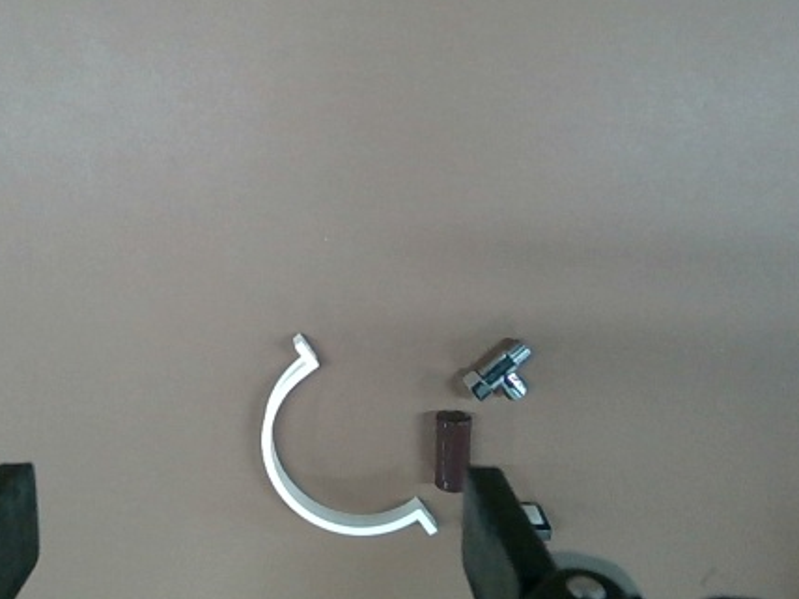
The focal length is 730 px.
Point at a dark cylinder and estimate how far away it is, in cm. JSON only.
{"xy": [452, 426], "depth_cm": 58.8}
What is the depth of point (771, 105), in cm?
57.8
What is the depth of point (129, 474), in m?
0.626
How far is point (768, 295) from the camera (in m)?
0.592
